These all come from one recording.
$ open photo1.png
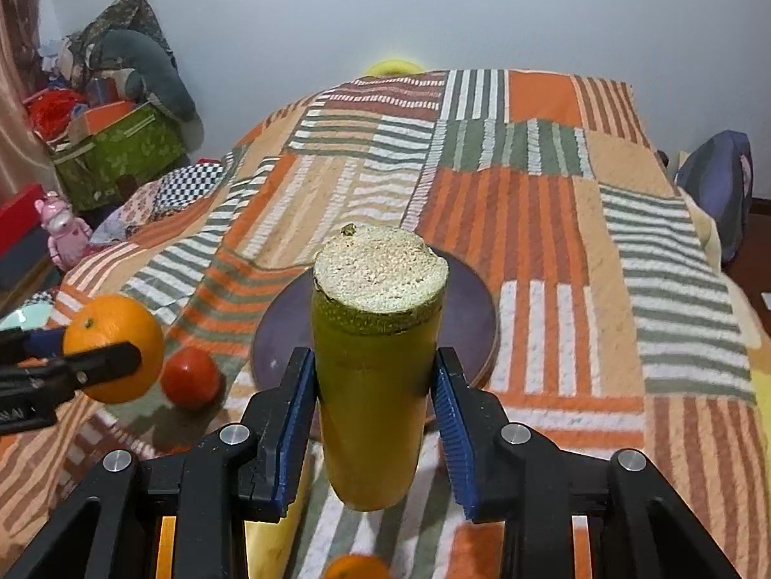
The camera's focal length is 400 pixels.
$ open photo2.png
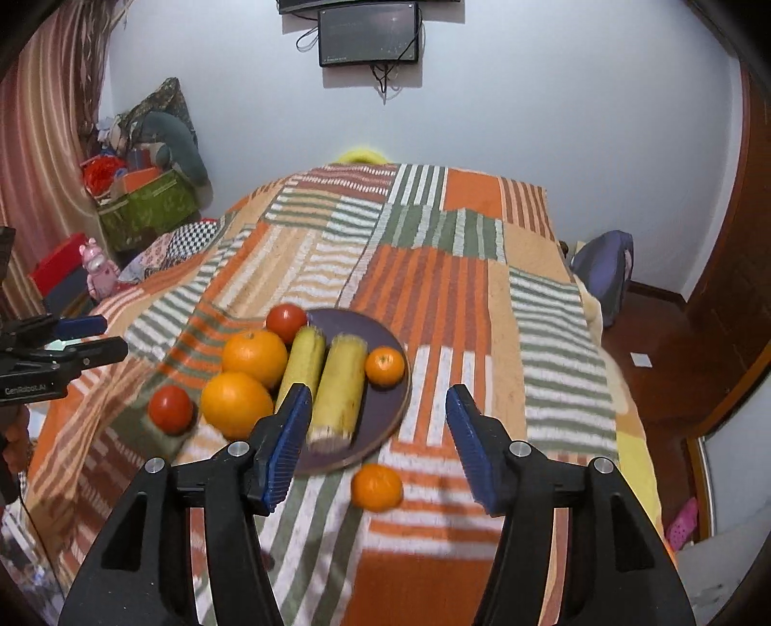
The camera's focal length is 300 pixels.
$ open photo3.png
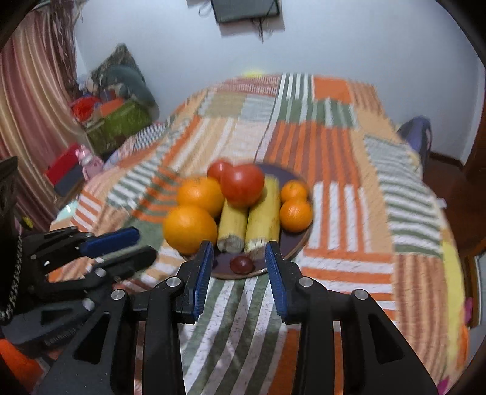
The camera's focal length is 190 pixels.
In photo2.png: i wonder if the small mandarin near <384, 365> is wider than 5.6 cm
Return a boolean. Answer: False
